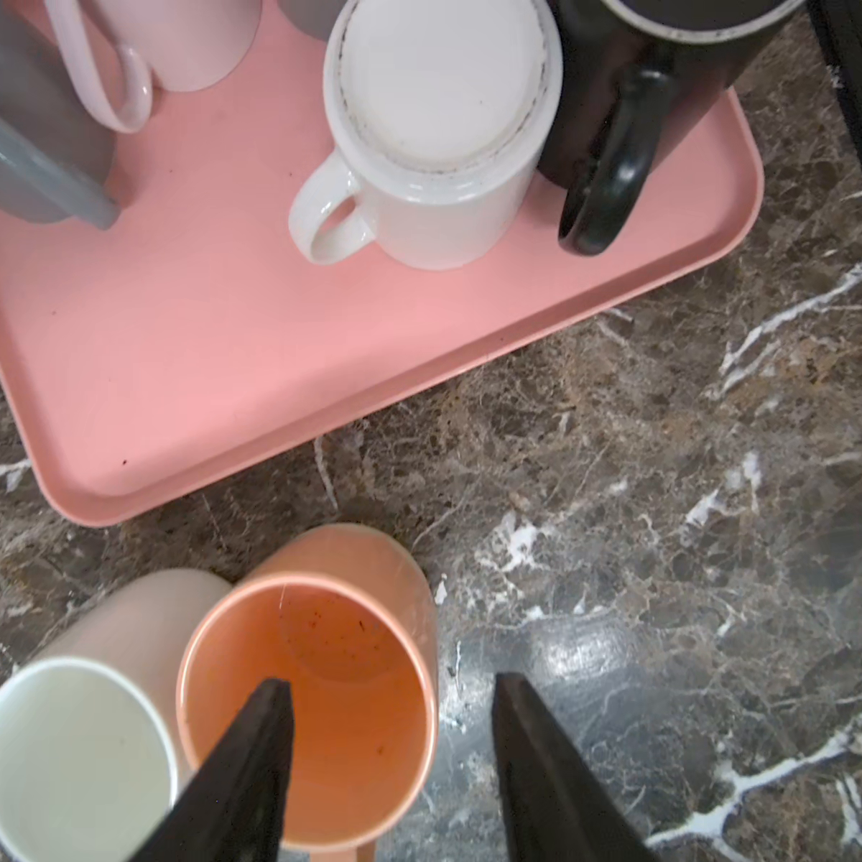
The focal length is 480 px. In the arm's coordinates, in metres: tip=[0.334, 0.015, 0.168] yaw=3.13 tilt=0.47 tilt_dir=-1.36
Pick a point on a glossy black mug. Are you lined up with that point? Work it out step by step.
Glossy black mug: pixel (654, 58)
Where the gripper would land: (421, 528)
Gap right in the image ≈ 0.074 m
Gap up in the image ≈ 0.153 m
Image right, in the arm's axes = (cos(yaw), sin(yaw)) = (cos(3.13), sin(3.13)) = (-1.000, 0.012)
Image up, in the arm's axes = (-sin(yaw), cos(yaw)) = (-0.012, -1.000)
Move = gap right × image right + gap up × image up = 0.074 × (-1.000, 0.012) + 0.153 × (-0.012, -1.000) = (-0.076, -0.152) m
Goal = tip + move = (0.334, 0.015) + (-0.076, -0.152) = (0.258, -0.137) m
Distance to move = √((-0.076)² + (-0.152)²) = 0.170 m
Lined up (within 0.02 m)? 0.170 ≥ 0.02, so no
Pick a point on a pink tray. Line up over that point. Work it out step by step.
Pink tray: pixel (185, 351)
Where the gripper would land: (421, 528)
Gap right in the image ≈ -0.124 m
Gap up in the image ≈ 0.086 m
Image right, in the arm's axes = (cos(yaw), sin(yaw)) = (cos(3.13), sin(3.13)) = (-1.000, 0.012)
Image up, in the arm's axes = (-sin(yaw), cos(yaw)) = (-0.012, -1.000)
Move = gap right × image right + gap up × image up = -0.124 × (-1.000, 0.012) + 0.086 × (-0.012, -1.000) = (0.123, -0.087) m
Goal = tip + move = (0.334, 0.015) + (0.123, -0.087) = (0.457, -0.072) m
Distance to move = √(0.123² + (-0.087)²) = 0.151 m
Already lined up (within 0.02 m)? 0.151 ≥ 0.02, so no
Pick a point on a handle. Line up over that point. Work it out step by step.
Handle: pixel (70, 189)
Where the gripper would land: (421, 528)
Gap right in the image ≈ -0.149 m
Gap up in the image ≈ 0.144 m
Image right, in the arm's axes = (cos(yaw), sin(yaw)) = (cos(3.13), sin(3.13)) = (-1.000, 0.012)
Image up, in the arm's axes = (-sin(yaw), cos(yaw)) = (-0.012, -1.000)
Move = gap right × image right + gap up × image up = -0.149 × (-1.000, 0.012) + 0.144 × (-0.012, -1.000) = (0.147, -0.146) m
Goal = tip + move = (0.334, 0.015) + (0.147, -0.146) = (0.481, -0.131) m
Distance to move = √(0.147² + (-0.146)²) = 0.207 m
Already lined up (within 0.02 m)? 0.207 ≥ 0.02, so no
